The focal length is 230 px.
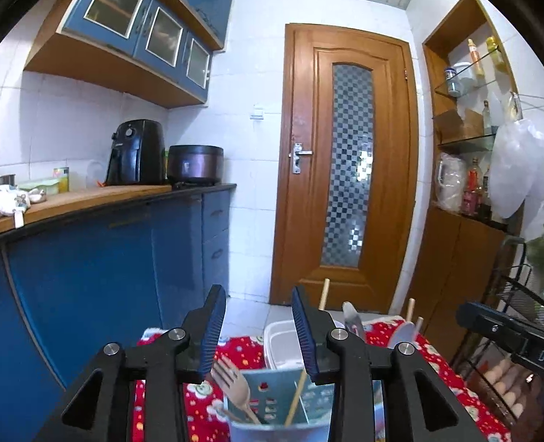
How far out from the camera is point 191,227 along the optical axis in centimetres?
91.6

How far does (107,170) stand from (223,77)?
3.239 ft

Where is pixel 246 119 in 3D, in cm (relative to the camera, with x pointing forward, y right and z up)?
(128.5, -14.8, 62.7)

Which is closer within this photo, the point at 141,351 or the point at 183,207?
the point at 141,351

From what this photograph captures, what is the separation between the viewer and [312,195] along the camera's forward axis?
51.08 inches

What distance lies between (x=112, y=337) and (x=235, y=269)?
1056 mm

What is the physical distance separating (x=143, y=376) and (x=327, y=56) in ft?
5.147

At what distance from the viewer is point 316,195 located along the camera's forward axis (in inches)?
50.96

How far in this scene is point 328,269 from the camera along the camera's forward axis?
4.485 ft

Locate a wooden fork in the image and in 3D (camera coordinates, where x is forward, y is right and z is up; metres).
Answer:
(234,386), at (0.144, -0.028, -0.133)

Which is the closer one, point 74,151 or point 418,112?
point 74,151

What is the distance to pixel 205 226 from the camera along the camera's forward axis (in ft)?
3.452

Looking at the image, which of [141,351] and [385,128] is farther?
[385,128]

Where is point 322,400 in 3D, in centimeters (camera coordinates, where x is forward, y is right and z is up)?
(18.3, 5.8, -19.3)

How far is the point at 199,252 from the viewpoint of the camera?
1009mm

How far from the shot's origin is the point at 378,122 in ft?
3.817

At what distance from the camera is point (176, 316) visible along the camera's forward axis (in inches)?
31.86

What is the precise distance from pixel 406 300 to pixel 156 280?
4.557 ft
